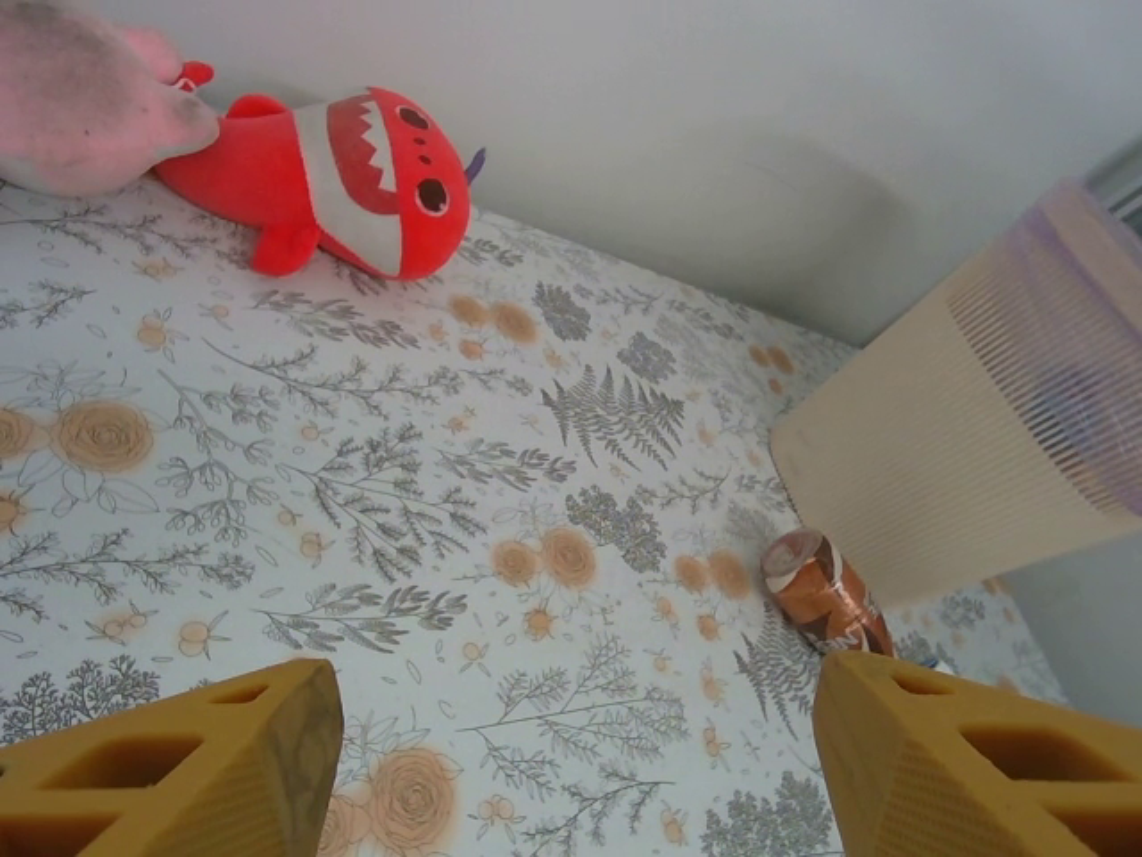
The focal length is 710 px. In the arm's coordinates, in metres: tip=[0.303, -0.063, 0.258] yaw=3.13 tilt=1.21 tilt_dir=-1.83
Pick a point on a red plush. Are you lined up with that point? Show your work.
Red plush: at (354, 177)
Where the gripper would land if it went straight down: below the image
Error right in the image ≈ -0.039 m
Error up in the image ≈ 0.347 m
Image right, in the arm's axes = (cos(yaw), sin(yaw)) = (cos(3.13), sin(3.13)) = (-1.000, 0.012)
Image up, in the arm's axes = (-sin(yaw), cos(yaw)) = (-0.012, -1.000)
Move = error right × image right + error up × image up = -0.039 × (-1.000, 0.012) + 0.347 × (-0.012, -1.000) = (0.035, -0.347) m
New position = tip + move = (0.303, -0.063) + (0.035, -0.347) = (0.338, -0.410) m
Length of the move = √(0.035² + (-0.347)²) = 0.349 m
Lined up (within 0.02 m)? 0.349 ≥ 0.02, so no
